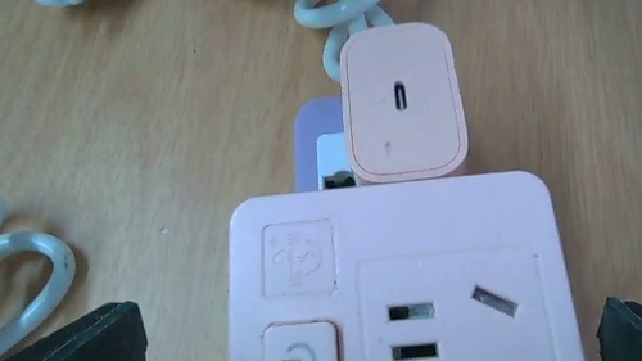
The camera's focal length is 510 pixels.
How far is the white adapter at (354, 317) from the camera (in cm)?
8.5
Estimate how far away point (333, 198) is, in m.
0.09
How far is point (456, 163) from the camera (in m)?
0.11
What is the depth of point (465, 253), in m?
0.09
